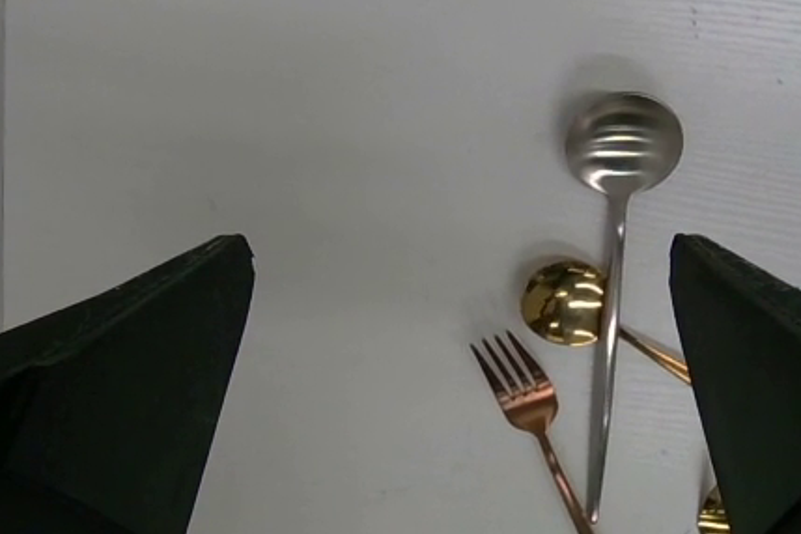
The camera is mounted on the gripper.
If this photo were flipped top-to-bottom, on which side would the gold spoon seen at (562, 295) appear, left or right?
Answer: Right.
A person stands in front of the camera, facing it. Which of their hands, right or left, is farther from the gold spoon seen at (562, 295)?
Answer: Right.
